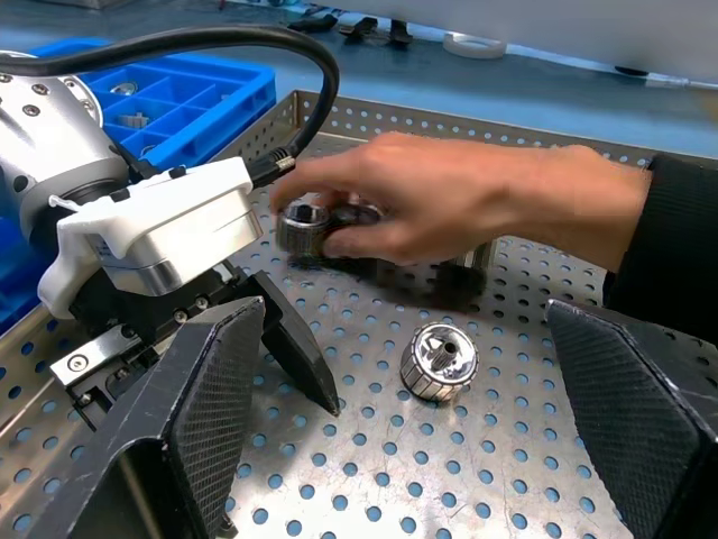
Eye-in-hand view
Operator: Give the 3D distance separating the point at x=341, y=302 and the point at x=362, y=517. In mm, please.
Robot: 124mm.
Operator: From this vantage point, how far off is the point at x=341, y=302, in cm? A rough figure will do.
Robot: 27cm.
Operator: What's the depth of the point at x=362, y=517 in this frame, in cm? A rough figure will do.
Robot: 18cm.
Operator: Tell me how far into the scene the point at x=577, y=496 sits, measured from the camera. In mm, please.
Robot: 194mm.
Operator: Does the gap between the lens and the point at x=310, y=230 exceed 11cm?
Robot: Yes.
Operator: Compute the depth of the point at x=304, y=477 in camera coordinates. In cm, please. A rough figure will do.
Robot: 19cm.
